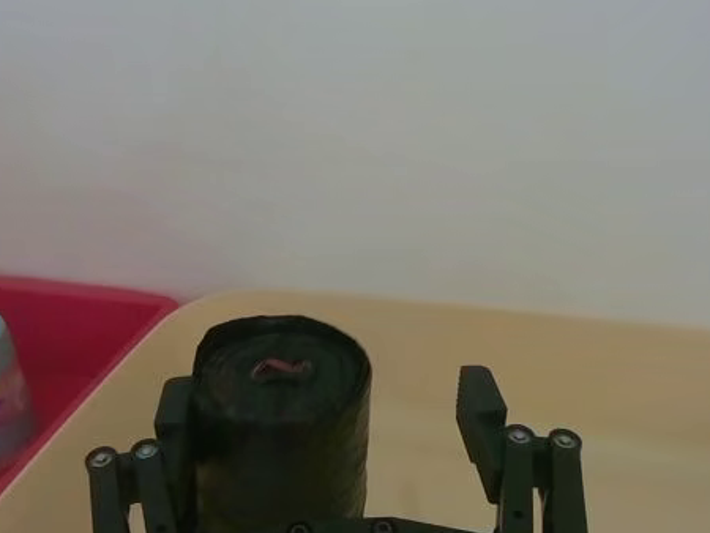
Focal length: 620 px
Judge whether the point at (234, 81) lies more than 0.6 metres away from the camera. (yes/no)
No.

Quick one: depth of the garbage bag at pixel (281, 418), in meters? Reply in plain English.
Its depth is about 0.140 metres.

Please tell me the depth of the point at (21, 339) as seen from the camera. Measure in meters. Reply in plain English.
The depth is 0.397 metres.

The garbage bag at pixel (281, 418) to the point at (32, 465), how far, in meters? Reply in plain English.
Around 0.161 metres, point to point.

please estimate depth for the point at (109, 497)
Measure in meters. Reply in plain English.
Maybe 0.136 metres.

